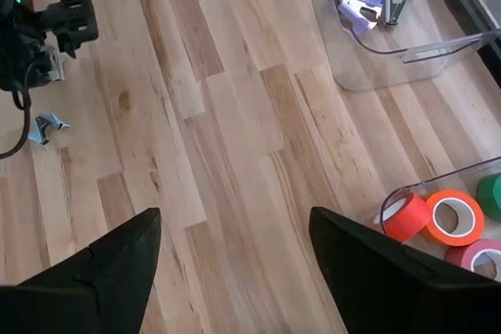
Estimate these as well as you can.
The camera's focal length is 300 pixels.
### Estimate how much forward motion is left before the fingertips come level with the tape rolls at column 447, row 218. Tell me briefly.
Looks like 21.1 cm.

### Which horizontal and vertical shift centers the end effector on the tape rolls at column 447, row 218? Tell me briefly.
26.7 cm right and 12.4 cm down, roughly.

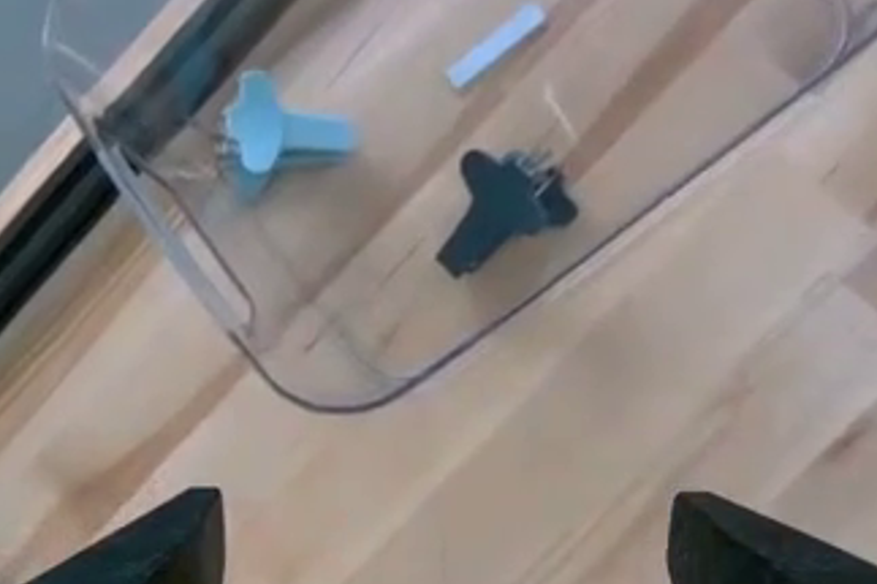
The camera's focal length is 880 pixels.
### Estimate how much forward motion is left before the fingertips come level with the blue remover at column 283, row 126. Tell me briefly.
Looks like 24.7 cm.

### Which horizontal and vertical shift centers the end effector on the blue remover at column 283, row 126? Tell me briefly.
4.3 cm left and 3.7 cm up, roughly.

